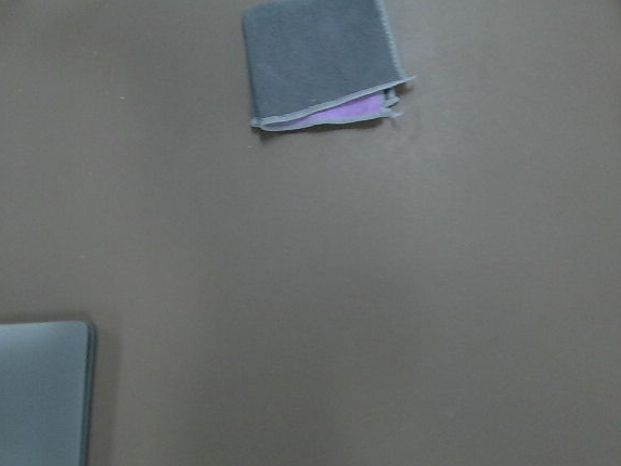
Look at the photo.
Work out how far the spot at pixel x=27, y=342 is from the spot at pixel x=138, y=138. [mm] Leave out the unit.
186

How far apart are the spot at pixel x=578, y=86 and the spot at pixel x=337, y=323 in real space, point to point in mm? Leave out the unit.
267

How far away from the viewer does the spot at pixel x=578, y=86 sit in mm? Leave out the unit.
393

